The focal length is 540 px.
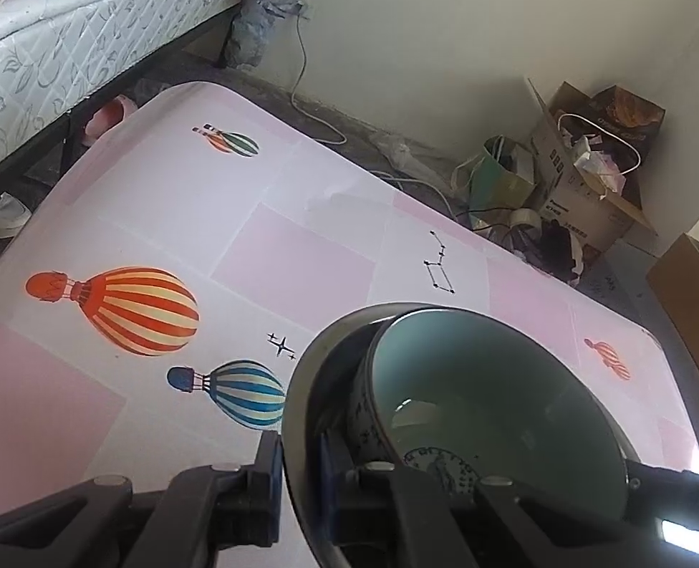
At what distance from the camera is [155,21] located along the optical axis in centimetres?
89.9

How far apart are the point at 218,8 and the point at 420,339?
4.404 ft

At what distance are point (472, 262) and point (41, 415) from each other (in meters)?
0.380

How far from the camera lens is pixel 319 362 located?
0.172 metres

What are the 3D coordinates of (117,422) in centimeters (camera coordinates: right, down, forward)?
(-10.7, 6.4, 22.5)

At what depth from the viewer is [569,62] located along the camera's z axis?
5.106ft

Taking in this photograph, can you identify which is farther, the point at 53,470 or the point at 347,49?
the point at 347,49

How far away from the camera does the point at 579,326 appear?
0.488 meters

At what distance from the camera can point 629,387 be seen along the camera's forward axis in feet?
1.497

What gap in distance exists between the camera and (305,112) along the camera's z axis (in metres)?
1.668

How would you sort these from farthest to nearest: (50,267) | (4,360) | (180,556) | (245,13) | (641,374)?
(245,13) → (641,374) → (50,267) → (4,360) → (180,556)

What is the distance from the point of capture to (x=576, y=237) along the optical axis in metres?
1.487

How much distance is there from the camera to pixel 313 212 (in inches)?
16.49

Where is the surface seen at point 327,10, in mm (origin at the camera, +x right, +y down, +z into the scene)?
(-53, -879, 1557)

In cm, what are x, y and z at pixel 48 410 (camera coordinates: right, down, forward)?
(-13.6, 5.6, 21.0)

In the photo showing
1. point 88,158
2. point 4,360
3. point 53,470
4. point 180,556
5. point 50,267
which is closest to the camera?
point 180,556

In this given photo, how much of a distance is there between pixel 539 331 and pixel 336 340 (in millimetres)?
318

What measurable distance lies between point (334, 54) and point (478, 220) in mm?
705

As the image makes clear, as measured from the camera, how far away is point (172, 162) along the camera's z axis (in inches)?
14.77

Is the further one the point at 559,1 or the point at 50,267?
the point at 559,1

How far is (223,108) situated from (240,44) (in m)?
1.212

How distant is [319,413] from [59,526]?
0.097m

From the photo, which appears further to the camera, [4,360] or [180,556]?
[4,360]
